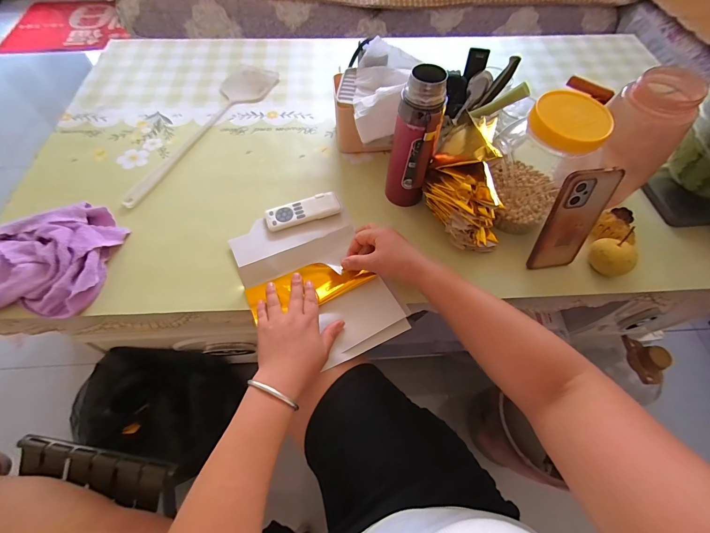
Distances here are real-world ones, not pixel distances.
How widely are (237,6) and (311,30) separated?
26.0cm

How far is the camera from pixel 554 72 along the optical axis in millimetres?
775

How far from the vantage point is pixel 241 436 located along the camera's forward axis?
334mm

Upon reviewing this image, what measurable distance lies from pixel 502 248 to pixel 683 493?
362 millimetres

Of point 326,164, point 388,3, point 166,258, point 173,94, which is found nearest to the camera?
point 166,258

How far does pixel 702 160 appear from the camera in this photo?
1.605 feet

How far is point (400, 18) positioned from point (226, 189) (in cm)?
105.1

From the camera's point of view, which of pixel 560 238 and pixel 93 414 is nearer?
pixel 560 238

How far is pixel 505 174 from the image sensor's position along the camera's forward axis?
0.544m

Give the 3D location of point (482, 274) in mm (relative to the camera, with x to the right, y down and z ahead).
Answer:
(213, 13, 538)

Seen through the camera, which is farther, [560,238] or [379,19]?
[379,19]

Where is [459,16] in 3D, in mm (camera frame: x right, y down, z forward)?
(381, -911, 1179)

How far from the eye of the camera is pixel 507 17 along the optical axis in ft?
3.917

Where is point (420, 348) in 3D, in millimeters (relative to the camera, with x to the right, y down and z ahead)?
(156, 194, 766)

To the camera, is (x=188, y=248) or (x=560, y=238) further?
(x=188, y=248)

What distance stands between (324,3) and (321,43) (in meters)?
0.417

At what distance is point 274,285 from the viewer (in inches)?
18.94

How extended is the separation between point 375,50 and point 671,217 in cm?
60.3

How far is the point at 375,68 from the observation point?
589 mm

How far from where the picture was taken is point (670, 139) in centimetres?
45.4

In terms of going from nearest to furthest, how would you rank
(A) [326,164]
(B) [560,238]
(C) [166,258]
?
(B) [560,238] < (C) [166,258] < (A) [326,164]

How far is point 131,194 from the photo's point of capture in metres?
0.577

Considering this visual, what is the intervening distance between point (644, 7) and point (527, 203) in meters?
1.222
